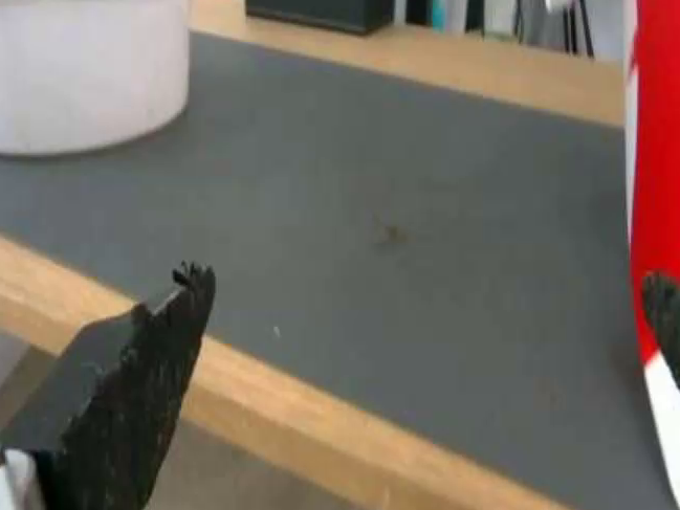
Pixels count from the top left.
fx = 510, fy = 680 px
farther from viewpoint the spot at pixel x=276, y=209 vs the spot at pixel x=505, y=310 ... The spot at pixel x=276, y=209
farther from viewpoint the bowl at pixel x=38, y=39 vs the spot at pixel x=309, y=6 ... The spot at pixel x=309, y=6
farther from viewpoint the spot at pixel x=388, y=451 vs the spot at pixel x=466, y=249 ... The spot at pixel x=466, y=249
farther from viewpoint the spot at pixel x=20, y=131 vs the spot at pixel x=409, y=81 ... The spot at pixel x=409, y=81
the spot at pixel x=276, y=209 → the bowl at pixel x=38, y=39 length ... 17.6 cm
the spot at pixel x=20, y=131 distance from the spot at pixel x=309, y=6 ... 45.7 cm
distance the spot at pixel x=409, y=81 to the spot at pixel x=388, y=451 ... 44.2 cm
